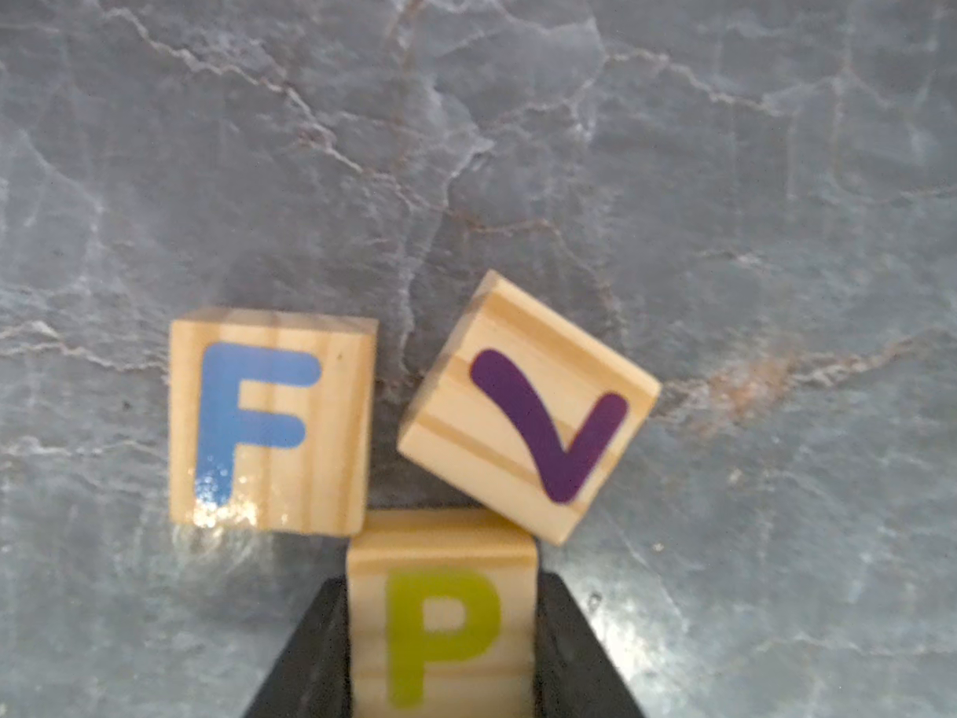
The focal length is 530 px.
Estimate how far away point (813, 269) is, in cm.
9.2
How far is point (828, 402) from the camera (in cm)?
9.6
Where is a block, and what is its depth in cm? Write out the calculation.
Location: (273, 375)
Opposite edges: (170, 415), (370, 427)
Apparent size = √((370 - 170)² + (427 - 415)²) = 200 px
Physical size ≈ 2.9 cm
Distance from the camera = focal length · physical size / apparent size = 530 · 2.9 / 200 = 7.7 cm
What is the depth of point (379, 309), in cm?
9.1
